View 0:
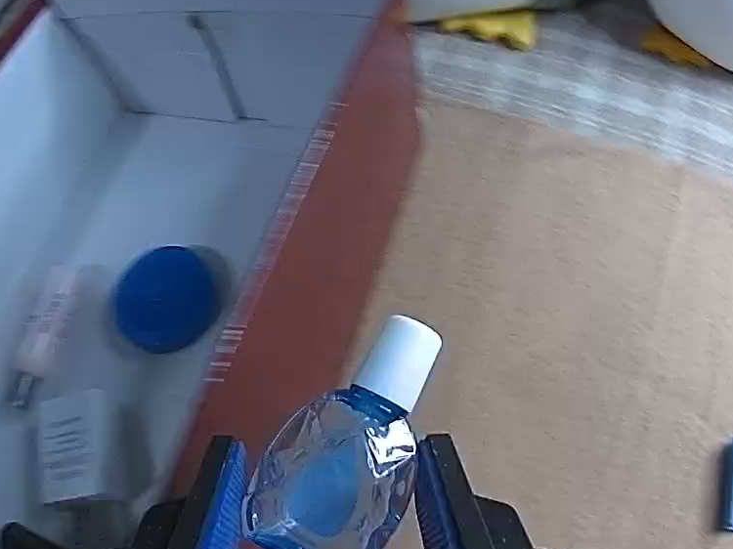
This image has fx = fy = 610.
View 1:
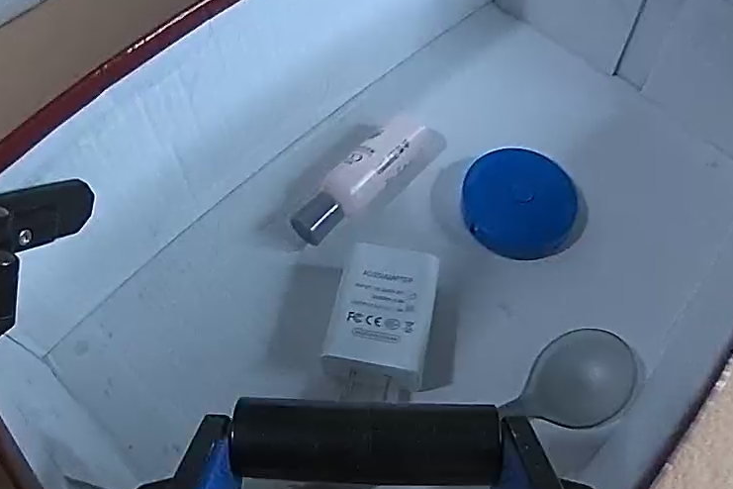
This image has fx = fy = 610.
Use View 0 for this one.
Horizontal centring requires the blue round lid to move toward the right.
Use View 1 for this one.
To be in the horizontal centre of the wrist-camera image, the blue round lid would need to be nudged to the left.
